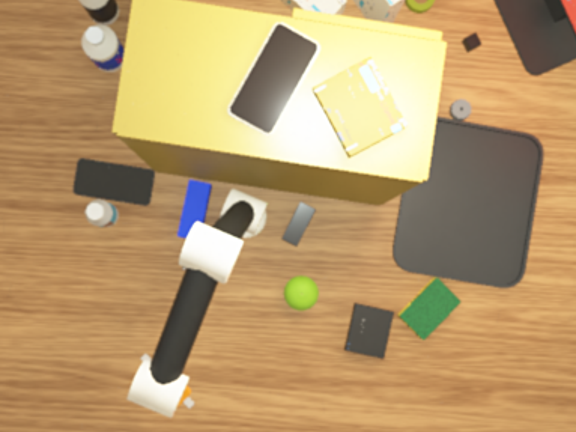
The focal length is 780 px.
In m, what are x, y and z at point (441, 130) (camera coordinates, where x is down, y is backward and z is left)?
(-0.168, -1.540, -0.302)

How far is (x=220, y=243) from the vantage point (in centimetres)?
100.5

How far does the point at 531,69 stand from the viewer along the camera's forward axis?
1.547 m

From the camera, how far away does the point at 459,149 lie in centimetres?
153.9

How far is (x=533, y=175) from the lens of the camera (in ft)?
5.052

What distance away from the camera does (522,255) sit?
1.528 meters

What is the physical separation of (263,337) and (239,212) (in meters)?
0.366

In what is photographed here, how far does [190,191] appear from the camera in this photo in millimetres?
1478

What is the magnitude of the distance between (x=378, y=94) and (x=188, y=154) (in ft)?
0.990

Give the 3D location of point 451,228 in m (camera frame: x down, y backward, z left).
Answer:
(0.024, -1.527, -0.321)

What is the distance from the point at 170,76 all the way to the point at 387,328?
661 millimetres

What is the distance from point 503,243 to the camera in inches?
60.17

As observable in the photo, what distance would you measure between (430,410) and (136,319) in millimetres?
597

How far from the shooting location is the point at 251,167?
124.2cm

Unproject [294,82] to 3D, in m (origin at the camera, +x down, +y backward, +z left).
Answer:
(-0.189, -1.112, -0.009)

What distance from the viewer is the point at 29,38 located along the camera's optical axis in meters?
1.530
